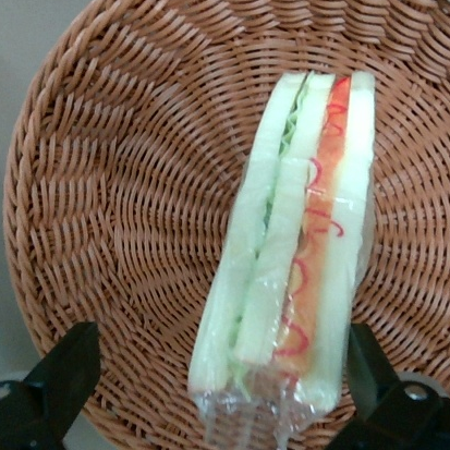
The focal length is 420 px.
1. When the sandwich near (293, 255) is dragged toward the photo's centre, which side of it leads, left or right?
left
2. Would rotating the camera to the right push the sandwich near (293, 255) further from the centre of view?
no
